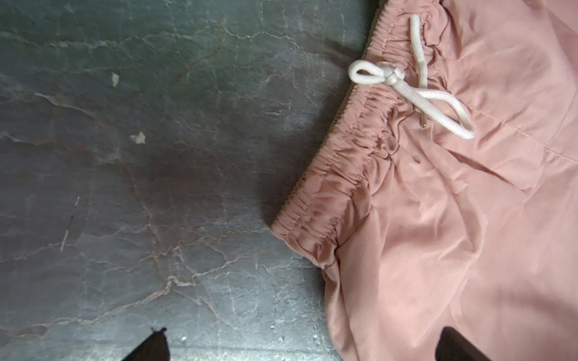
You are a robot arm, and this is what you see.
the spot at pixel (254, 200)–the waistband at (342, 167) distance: 0.055 m
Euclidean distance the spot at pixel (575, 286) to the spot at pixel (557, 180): 0.097 m
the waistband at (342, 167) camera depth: 0.157 m
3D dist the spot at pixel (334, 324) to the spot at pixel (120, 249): 0.123 m
